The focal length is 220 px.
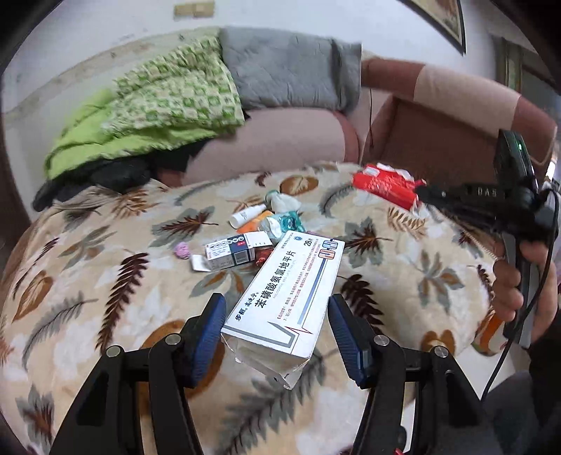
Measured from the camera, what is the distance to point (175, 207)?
1.633ft

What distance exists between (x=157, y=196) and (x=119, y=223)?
14.5cm

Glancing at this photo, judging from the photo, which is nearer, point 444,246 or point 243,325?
point 243,325

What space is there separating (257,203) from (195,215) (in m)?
0.153

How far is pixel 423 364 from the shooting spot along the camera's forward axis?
0.060m

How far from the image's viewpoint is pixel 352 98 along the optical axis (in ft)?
2.492

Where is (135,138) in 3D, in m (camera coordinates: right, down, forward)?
(-0.415, -0.304, 0.480)

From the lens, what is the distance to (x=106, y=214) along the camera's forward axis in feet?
1.467

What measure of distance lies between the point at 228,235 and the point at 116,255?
24.4 cm

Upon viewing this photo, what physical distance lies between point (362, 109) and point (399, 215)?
0.580 m

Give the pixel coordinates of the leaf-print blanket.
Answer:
[88, 280]

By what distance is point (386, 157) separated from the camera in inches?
33.51

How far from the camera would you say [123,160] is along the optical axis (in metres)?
0.475

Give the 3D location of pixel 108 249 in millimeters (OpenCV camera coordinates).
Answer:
(-363, 17, 360)

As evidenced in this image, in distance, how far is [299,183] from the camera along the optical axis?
0.619 metres

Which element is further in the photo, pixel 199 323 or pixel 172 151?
pixel 172 151

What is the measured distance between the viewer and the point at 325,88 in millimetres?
724
